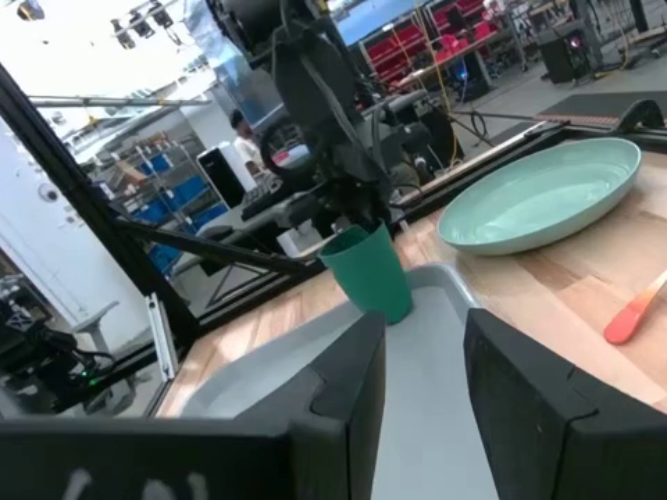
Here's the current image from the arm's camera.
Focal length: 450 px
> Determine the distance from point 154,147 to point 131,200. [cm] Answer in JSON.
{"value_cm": 66}
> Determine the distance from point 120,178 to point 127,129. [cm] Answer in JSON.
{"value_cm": 55}
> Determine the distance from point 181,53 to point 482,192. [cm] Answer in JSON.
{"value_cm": 528}
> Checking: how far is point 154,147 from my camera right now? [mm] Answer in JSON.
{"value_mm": 5247}
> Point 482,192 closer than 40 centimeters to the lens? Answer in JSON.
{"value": false}
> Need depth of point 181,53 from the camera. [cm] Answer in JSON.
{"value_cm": 514}
